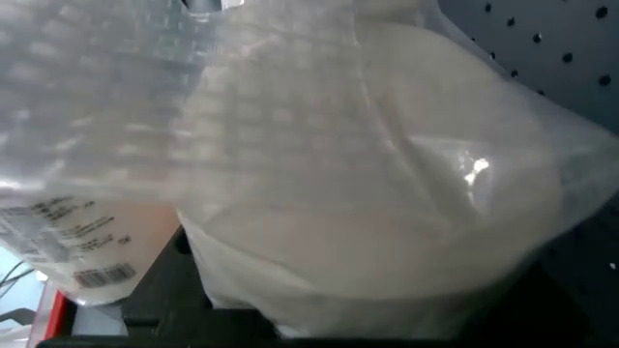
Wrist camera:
(1) How much distance lies between the surface at 580,93 and the surface at 578,47, point to point?
a) 5.6 cm
b) 2.9 cm
Solution: b
(2) If I drew a straight line from the surface at 567,76 to the surface at 563,99, how long would it be?
Solution: 1.4 cm
(3) Need depth of the surface at 567,76 from the camera.
a) 59.1 cm
b) 20.3 cm
c) 29.0 cm
d) 41.4 cm
Solution: b
(4) Give an estimate of the distance between the surface at 546,75 and the surface at 590,73.
a) 0.8 cm
b) 2.7 cm
c) 4.9 cm
d) 1.5 cm
Solution: b
(5) the depth at the surface at 590,73?
a) 9.2 cm
b) 19.1 cm
Solution: b
(6) I want to know how far the surface at 532,71 is from the camera.
a) 22.5 cm
b) 6.6 cm
c) 9.9 cm
d) 14.9 cm
Solution: a
